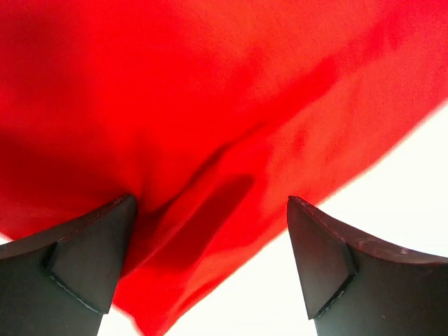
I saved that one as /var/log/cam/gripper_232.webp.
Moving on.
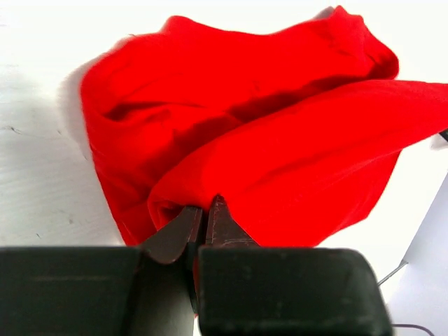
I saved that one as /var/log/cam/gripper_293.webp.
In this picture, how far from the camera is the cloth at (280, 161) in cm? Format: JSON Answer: {"result_cm": 16.0}
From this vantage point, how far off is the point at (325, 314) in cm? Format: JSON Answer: {"result_cm": 3.0}
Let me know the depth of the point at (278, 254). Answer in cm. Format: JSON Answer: {"result_cm": 3.5}
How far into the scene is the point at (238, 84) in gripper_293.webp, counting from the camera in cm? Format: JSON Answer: {"result_cm": 17.9}
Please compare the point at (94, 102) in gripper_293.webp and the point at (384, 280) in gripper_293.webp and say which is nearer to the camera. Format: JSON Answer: {"result": "point at (94, 102) in gripper_293.webp"}
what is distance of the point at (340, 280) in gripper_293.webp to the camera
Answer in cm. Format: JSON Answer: {"result_cm": 3.2}
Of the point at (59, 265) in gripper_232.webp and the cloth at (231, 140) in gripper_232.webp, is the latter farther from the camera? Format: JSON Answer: {"result": true}
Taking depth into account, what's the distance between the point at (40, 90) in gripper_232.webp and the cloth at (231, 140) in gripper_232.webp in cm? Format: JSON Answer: {"result_cm": 9.0}
